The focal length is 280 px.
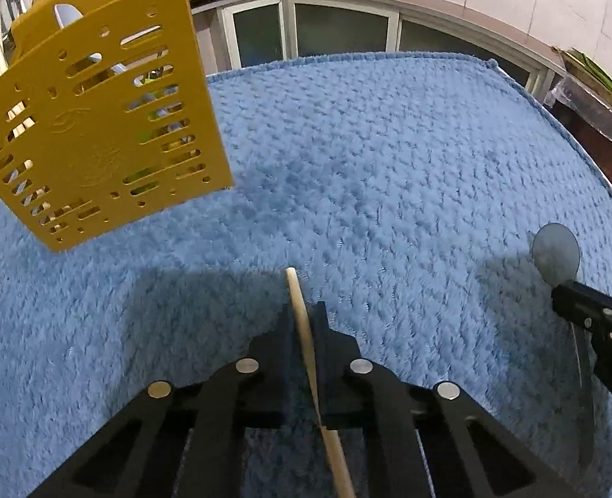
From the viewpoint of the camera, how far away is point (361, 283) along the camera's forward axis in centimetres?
13.5

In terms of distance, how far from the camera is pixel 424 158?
0.182m

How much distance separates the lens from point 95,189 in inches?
5.04

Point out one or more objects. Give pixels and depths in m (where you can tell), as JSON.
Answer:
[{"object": "pale wooden chopstick", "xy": [297, 300], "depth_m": 0.125}, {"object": "yellow perforated utensil holder", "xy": [96, 135], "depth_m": 0.105}, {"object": "spoon", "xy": [556, 251]}]

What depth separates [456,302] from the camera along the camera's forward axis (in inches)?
5.03

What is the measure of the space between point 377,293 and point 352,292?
0.039 ft

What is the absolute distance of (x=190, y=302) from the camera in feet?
0.430

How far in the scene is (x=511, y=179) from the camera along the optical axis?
0.573 ft

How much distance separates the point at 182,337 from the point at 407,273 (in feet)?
0.380

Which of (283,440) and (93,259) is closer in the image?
(283,440)

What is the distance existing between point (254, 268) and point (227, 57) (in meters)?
1.140

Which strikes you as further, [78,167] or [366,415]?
[78,167]

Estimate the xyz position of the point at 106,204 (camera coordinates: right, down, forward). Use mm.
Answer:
(-122, -27, 140)

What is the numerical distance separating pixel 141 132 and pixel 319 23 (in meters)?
1.149

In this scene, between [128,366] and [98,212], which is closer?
[128,366]

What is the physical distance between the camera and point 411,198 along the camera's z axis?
163 millimetres

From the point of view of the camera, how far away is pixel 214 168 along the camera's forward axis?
15.6cm

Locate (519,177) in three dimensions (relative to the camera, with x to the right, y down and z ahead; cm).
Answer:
(17.5, -5.7, 17.7)
